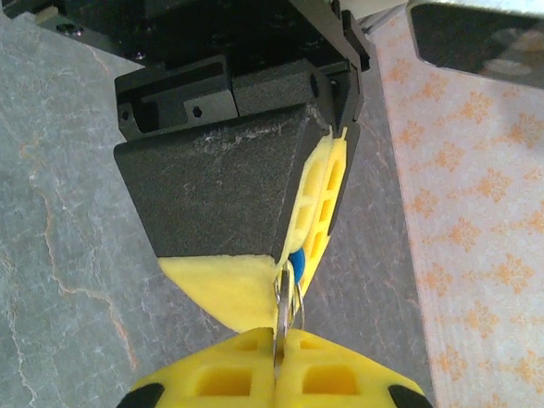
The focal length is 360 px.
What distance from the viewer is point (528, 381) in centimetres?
52.7

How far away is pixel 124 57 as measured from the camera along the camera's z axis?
97 millimetres

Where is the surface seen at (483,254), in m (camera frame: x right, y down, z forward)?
(0.350, 0.084, 0.593)

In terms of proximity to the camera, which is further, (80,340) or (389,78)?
(389,78)

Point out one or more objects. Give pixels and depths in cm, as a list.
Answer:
- key (285,307): 8.7 cm
- blue tag (296,264): 10.5 cm

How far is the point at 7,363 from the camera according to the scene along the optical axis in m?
0.301

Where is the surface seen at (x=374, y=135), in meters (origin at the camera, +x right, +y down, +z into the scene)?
(0.198, -0.133, 0.701)

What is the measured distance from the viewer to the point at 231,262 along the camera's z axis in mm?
90

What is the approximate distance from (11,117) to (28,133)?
0.020 meters

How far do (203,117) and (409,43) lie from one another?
30.43 inches

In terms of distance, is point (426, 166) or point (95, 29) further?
point (426, 166)

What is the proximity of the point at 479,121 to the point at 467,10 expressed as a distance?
0.648 m

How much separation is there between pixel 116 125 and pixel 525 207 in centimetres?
59.3

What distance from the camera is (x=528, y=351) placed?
0.531 m

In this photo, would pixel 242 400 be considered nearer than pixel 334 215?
Yes

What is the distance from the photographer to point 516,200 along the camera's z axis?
0.563 metres

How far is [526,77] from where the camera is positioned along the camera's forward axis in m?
0.082

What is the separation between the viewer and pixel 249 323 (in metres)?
0.107
